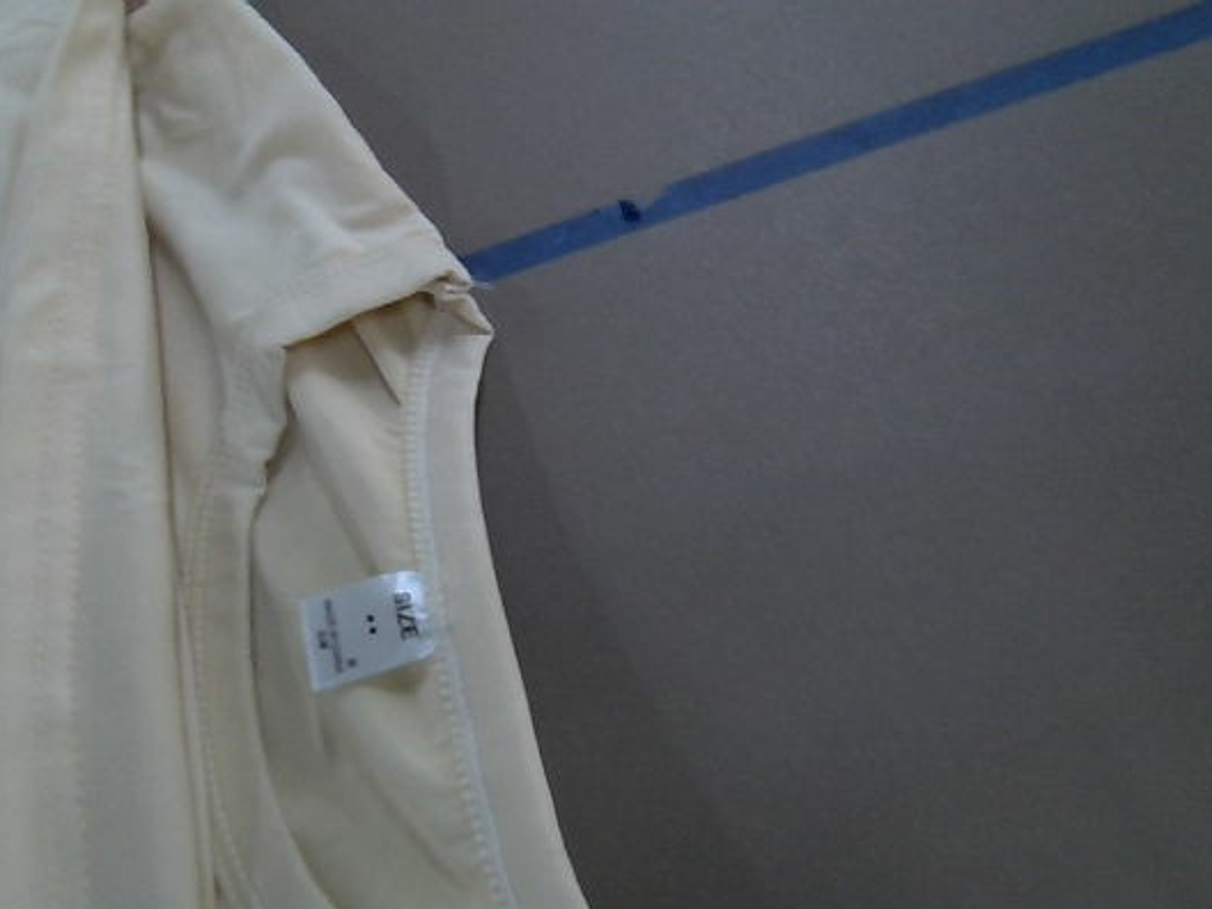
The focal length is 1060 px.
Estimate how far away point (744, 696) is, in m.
0.211
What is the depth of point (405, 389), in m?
0.247
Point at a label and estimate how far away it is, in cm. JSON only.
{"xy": [370, 627], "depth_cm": 22.6}
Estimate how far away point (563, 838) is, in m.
0.205
